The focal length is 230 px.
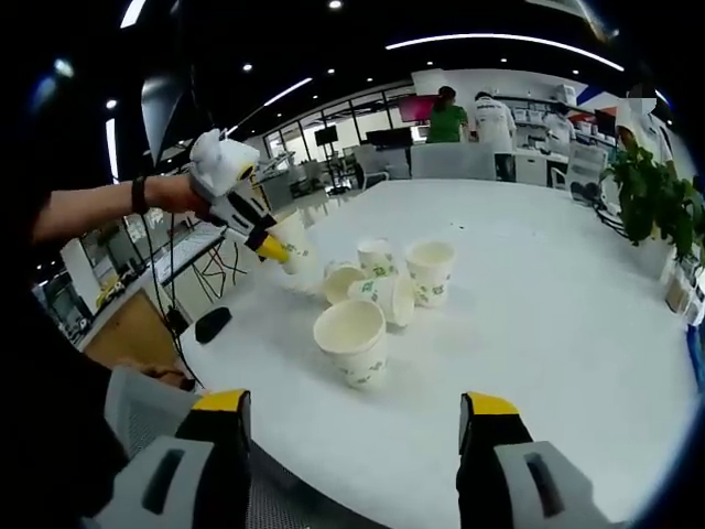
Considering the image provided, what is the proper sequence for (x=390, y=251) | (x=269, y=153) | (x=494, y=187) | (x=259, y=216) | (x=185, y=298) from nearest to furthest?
(x=259, y=216) → (x=390, y=251) → (x=494, y=187) → (x=185, y=298) → (x=269, y=153)

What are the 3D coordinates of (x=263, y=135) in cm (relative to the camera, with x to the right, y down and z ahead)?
(-251.1, -410.1, 509.0)

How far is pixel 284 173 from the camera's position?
15.203 feet

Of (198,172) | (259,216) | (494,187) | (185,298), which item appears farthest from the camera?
(185,298)

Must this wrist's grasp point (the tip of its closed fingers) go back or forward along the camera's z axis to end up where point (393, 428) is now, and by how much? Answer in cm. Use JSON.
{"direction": "forward", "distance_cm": 8.5}

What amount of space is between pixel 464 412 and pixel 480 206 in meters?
0.726

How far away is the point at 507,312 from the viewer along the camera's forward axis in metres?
0.295

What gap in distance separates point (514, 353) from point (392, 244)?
1.257 feet

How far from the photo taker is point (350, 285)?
0.356m

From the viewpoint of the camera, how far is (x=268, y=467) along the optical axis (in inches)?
7.58

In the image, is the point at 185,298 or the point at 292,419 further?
the point at 185,298

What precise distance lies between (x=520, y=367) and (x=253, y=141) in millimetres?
6966

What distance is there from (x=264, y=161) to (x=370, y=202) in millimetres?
4973

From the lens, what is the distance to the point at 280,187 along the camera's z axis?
4590mm

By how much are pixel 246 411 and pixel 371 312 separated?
0.575 feet

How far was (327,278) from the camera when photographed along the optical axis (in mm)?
367

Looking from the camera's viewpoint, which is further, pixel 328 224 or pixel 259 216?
pixel 328 224

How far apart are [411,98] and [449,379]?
10.231ft

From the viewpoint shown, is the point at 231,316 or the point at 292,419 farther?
the point at 231,316

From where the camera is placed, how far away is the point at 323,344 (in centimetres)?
22.6

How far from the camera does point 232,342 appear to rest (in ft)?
1.280

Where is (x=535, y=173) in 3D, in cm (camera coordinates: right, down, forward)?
(193.1, -116.9, 169.1)

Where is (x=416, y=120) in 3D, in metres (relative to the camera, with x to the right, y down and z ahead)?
(0.774, -2.021, 2.285)

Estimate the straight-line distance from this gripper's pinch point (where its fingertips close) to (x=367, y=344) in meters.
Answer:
0.084

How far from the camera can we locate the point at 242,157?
213 millimetres

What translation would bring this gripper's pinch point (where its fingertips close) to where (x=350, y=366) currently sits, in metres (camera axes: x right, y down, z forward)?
(-0.015, 0.030, 0.099)

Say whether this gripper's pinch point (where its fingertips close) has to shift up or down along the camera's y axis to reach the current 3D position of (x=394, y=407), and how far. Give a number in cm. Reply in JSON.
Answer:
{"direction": "down", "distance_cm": 8.6}
